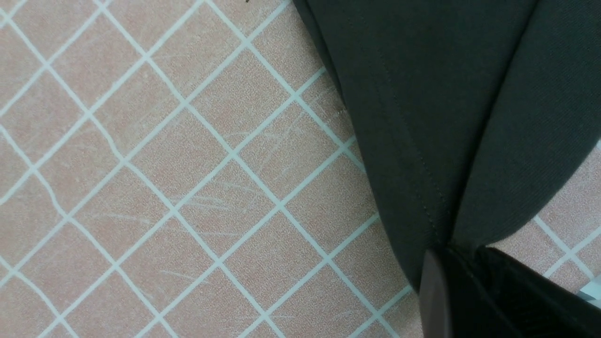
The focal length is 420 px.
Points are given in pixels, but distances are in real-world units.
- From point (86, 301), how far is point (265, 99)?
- 15.8 centimetres
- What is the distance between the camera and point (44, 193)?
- 25.2 centimetres
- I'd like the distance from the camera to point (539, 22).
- 21.3 centimetres
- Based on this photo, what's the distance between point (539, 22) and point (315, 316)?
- 19.0 centimetres
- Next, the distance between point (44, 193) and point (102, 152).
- 4.4 centimetres
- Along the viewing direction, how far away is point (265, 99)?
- 23.5 centimetres
